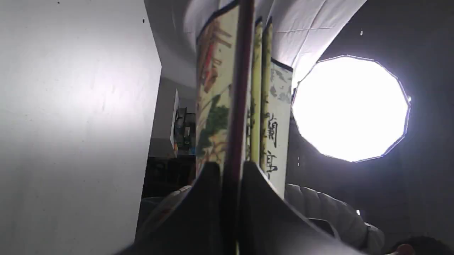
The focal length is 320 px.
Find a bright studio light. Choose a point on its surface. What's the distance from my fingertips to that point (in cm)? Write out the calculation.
Where the fingertips would meet: at (228, 186), depth ≈ 12.2 cm
Bright studio light: at (349, 108), depth ≈ 288.6 cm
Ahead = object depth − fingertip depth = 288.6 − 12.2 = 276.4 cm
Right of the fingertips ≈ 113.2 cm
Down from the fingertips ≈ -3.6 cm
Straight-line distance = √(ahead² + right² + down²) = √(276.4² + 113.2² + (-3.6)²) = 298.7 cm
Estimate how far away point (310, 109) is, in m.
2.928
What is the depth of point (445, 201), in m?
3.269
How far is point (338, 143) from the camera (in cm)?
291.3
